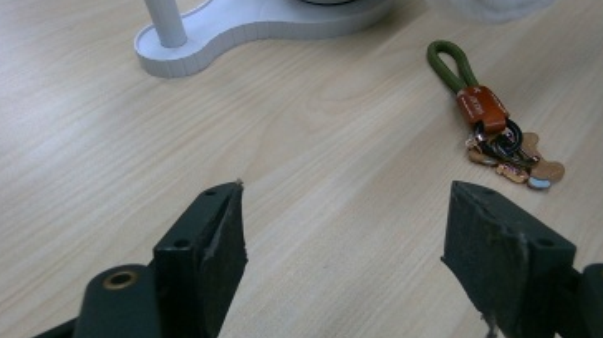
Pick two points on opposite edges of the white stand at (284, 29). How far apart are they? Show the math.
Actual span ≈ 17.3 cm
Edge pixels: (144, 29), (361, 29)
Span in pixels = 361 - 144 = 217 px
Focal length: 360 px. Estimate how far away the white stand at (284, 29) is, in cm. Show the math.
Depth = focal length × actual span / span in pixels = 360 × 17.3 / 217 = 28.7 cm
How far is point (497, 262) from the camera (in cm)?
7.8
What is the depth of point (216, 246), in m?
0.078
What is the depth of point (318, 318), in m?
0.165
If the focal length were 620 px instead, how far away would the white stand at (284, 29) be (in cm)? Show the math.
Depth = focal length × actual span / span in pixels = 620 × 17.3 / 217 = 49.4 cm
